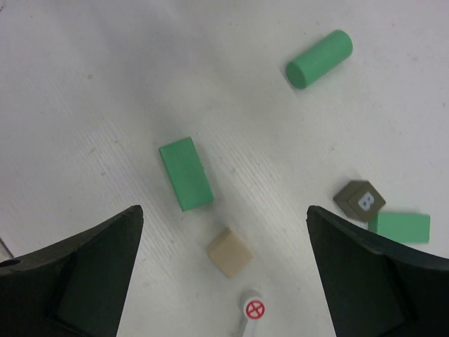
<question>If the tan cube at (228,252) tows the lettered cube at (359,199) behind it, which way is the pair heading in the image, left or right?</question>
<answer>left</answer>
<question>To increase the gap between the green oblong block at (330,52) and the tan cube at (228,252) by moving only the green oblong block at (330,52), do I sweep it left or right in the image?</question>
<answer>right</answer>
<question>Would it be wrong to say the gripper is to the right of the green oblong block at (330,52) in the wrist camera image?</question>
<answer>yes</answer>
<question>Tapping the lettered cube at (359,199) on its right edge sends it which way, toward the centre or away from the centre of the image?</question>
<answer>toward the centre</answer>
